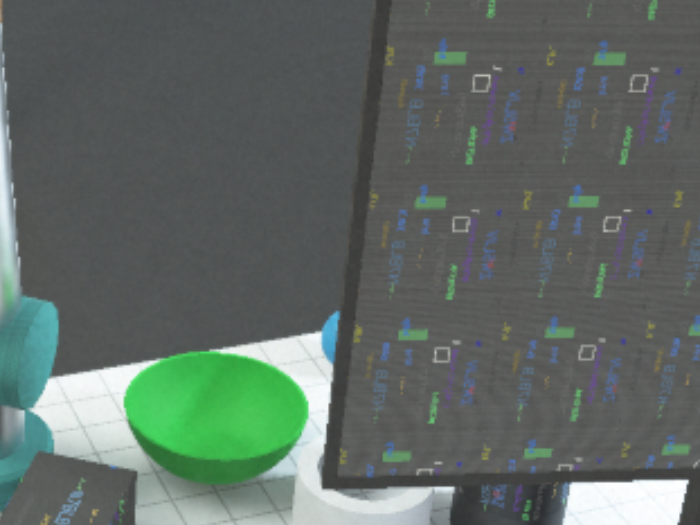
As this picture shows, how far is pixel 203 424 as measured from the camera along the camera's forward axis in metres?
1.584

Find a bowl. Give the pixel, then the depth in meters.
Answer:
(214, 415), 1.590 meters

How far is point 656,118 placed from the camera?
1194mm

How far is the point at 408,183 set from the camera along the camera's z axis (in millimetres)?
1188

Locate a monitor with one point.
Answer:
(669,285)

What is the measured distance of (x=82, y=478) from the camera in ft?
4.632

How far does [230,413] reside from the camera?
159.0 centimetres

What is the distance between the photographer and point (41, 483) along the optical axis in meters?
1.403

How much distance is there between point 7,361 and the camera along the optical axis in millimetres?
1400
